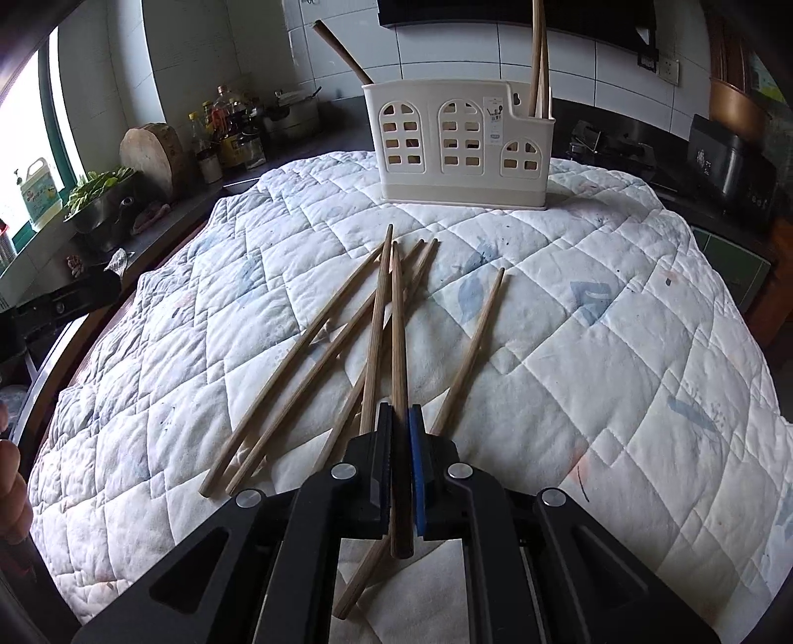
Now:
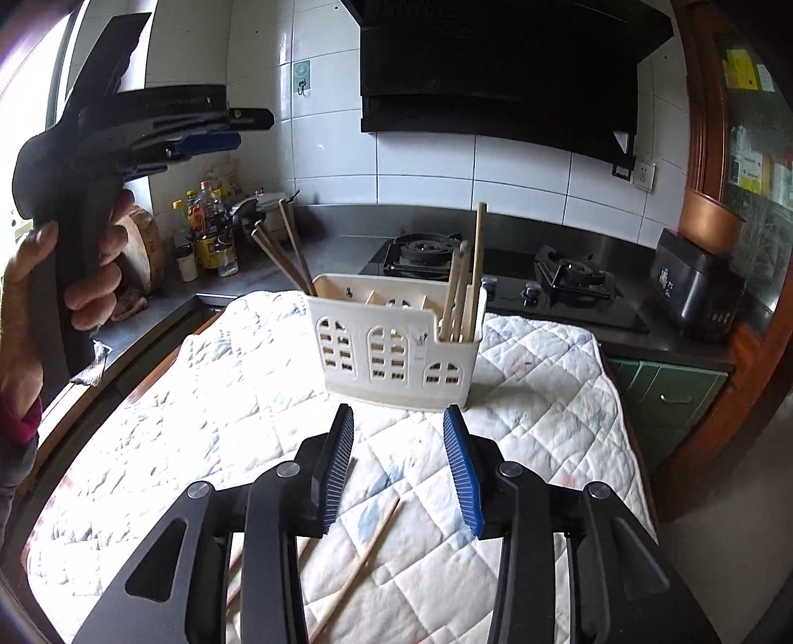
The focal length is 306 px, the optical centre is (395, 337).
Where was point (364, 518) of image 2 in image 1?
[464, 292]
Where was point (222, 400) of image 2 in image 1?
[264, 230]
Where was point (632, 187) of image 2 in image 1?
[659, 79]
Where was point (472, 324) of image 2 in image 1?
[546, 102]
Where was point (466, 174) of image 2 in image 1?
[492, 58]
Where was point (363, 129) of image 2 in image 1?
[381, 23]
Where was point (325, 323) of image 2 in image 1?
[389, 110]
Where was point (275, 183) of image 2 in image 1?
[294, 86]
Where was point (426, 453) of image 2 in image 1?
[518, 234]
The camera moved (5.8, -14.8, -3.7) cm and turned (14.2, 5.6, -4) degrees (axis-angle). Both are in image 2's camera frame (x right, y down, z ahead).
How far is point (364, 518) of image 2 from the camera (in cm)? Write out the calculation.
Match in image 1: (464, 292)
Lens distortion: too large to triangulate
Depth by eye: about 25.5 cm
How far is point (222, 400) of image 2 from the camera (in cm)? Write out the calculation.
Match in image 1: (264, 230)
Lens distortion: too large to triangulate
Depth by eye: about 37.7 cm
